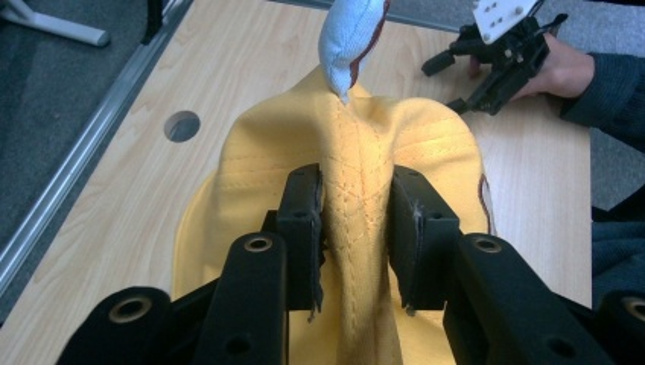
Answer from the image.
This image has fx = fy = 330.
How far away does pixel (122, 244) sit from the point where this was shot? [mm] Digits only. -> 388
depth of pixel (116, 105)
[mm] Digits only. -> 1226
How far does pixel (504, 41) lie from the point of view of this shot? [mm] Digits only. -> 339
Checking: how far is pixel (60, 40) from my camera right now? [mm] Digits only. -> 1365
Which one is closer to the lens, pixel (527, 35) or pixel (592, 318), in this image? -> pixel (592, 318)
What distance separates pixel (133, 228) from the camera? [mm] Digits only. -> 394
